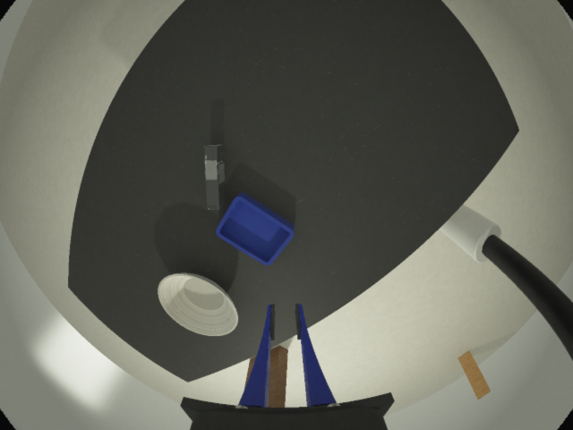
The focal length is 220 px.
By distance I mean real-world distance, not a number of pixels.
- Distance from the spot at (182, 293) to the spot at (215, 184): 25.0 cm
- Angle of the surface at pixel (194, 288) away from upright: 90 degrees
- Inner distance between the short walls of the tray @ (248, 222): 8.8 cm
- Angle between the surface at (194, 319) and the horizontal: 49 degrees
